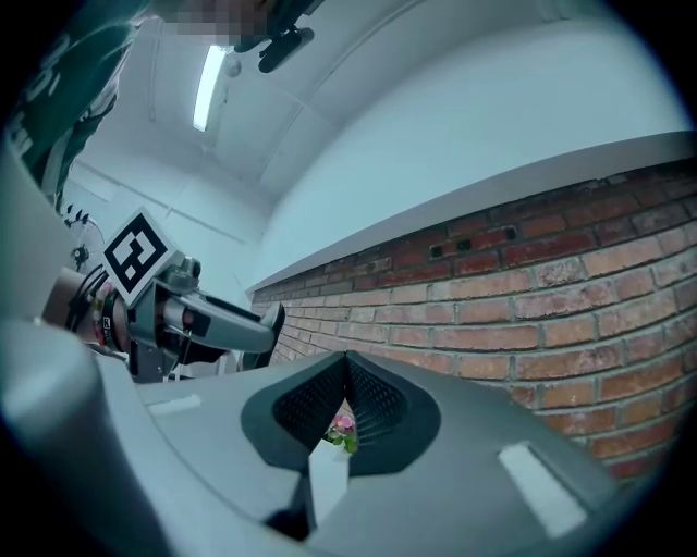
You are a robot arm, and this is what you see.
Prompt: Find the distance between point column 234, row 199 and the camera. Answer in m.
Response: 2.190

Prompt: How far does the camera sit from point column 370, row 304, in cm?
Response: 54.6

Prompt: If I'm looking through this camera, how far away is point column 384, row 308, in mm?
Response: 499

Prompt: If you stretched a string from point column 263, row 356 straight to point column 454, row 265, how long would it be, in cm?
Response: 44.1

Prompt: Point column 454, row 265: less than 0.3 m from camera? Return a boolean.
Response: False

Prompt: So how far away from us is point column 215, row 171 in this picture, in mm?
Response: 2000

